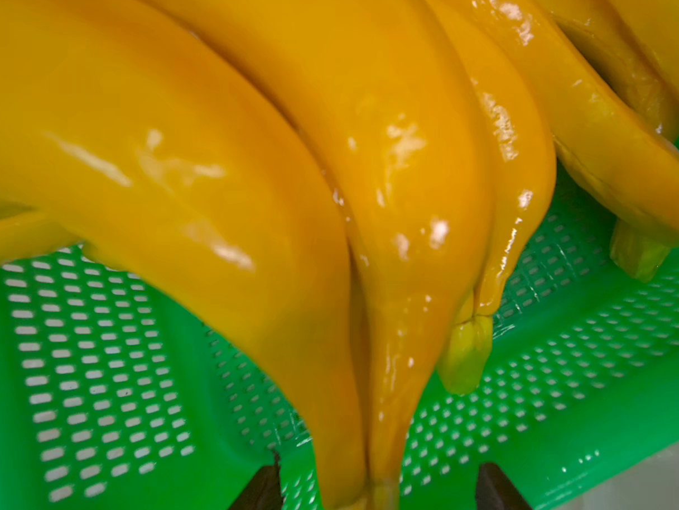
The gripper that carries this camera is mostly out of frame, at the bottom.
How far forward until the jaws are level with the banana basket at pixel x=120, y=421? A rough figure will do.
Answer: 7 centimeters
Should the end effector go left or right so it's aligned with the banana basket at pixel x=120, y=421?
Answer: left
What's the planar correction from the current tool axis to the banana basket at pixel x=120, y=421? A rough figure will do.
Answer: 12 centimeters left / 5 centimeters down
